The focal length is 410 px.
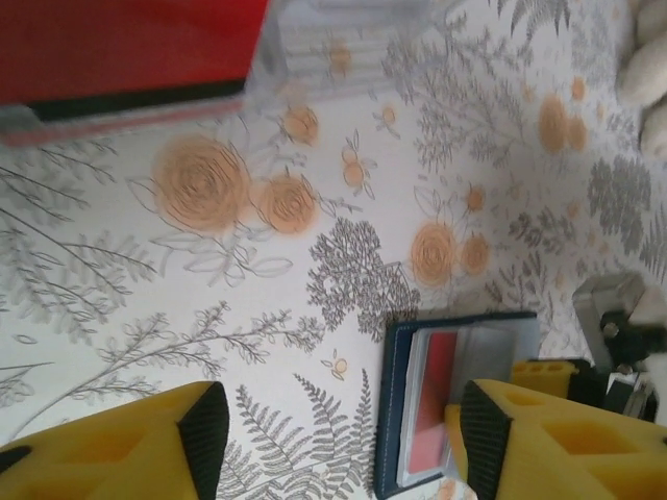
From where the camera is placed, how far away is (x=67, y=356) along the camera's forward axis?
0.479ft

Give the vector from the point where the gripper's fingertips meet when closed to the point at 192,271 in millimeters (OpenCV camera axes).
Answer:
(-63, -26, 77)

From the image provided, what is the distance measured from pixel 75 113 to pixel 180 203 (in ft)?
0.160

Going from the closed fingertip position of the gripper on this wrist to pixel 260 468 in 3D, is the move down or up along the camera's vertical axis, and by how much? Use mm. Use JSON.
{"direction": "down", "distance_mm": 70}

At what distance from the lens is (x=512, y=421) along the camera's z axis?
70mm

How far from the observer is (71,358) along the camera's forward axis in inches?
5.79

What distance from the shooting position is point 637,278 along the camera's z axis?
189mm

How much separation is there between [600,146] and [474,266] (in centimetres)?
21.6

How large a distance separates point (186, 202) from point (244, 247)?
0.032 m

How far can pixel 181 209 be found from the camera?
0.547 ft

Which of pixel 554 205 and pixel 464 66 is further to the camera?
pixel 554 205

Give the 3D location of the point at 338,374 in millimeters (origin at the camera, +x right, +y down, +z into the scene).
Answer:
(1, 66, 216)

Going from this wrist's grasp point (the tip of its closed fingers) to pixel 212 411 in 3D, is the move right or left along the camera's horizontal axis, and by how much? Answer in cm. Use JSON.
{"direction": "left", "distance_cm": 2.8}

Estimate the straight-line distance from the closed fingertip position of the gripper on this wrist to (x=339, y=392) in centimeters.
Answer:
13.1

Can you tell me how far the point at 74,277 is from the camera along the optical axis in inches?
5.76

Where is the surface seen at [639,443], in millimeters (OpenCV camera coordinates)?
(47, 30, 62)

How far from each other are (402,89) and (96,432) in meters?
0.221

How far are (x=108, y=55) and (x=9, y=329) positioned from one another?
0.097 m

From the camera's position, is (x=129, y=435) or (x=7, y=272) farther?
(x=7, y=272)

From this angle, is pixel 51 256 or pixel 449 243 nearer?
pixel 51 256

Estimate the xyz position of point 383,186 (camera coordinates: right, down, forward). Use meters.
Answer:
(0.026, -0.036, 0.228)

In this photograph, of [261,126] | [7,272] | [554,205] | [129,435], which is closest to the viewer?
[129,435]

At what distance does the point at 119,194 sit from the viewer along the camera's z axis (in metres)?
0.153

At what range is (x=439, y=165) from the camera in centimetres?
25.4

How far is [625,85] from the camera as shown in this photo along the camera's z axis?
1.268 ft

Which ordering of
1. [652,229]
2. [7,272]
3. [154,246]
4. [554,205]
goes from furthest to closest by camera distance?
[652,229] > [554,205] > [154,246] > [7,272]

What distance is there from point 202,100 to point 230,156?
0.027 m
